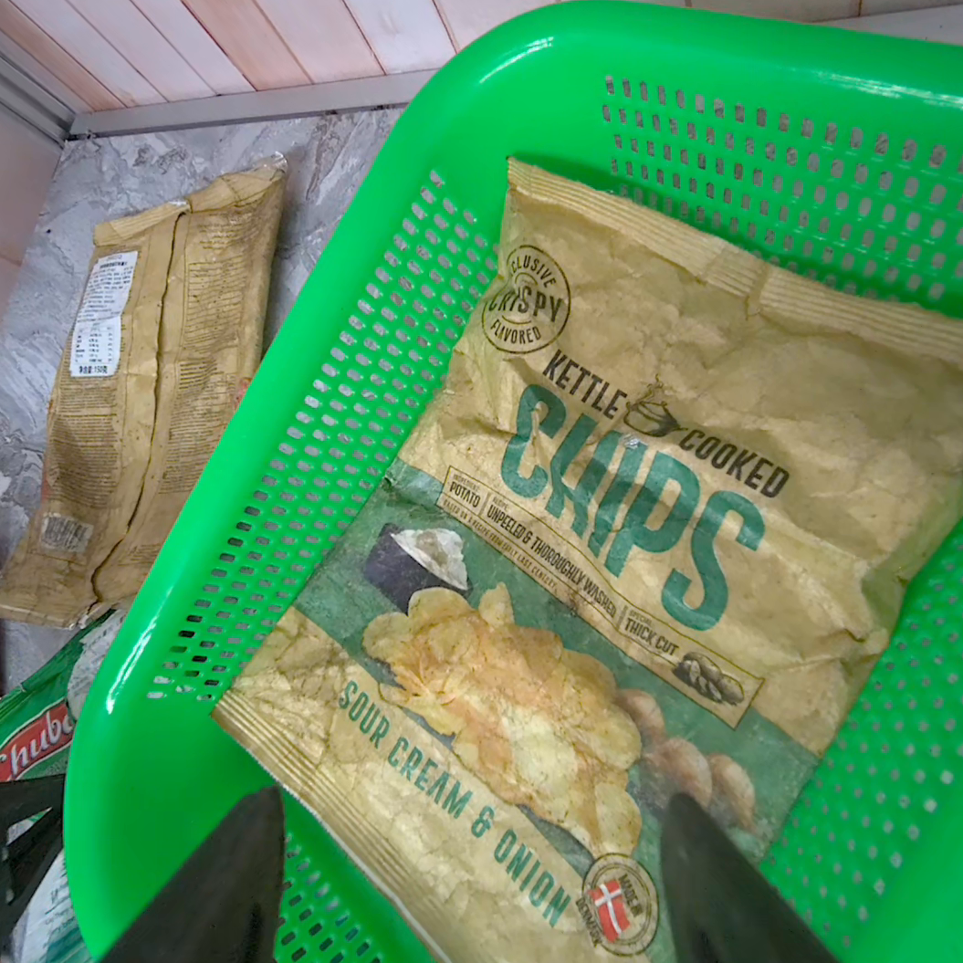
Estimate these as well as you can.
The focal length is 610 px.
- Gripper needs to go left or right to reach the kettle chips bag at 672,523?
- Right.
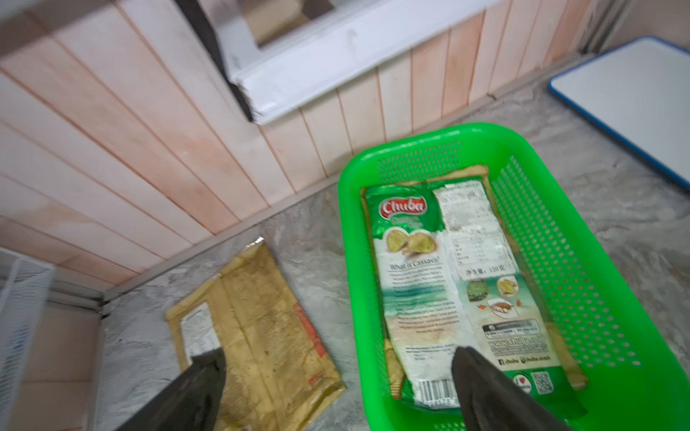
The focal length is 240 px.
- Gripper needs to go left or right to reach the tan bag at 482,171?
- Right.
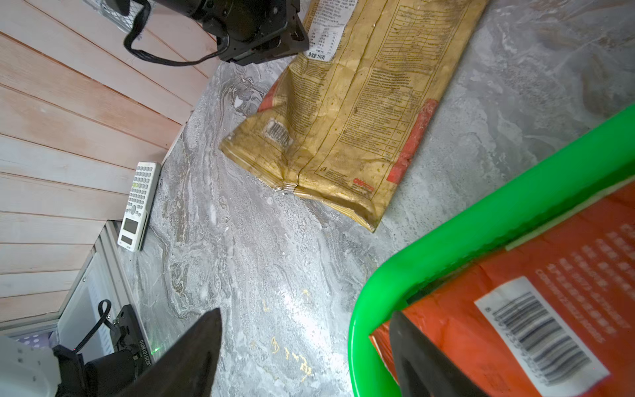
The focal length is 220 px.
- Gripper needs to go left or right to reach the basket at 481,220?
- Right.
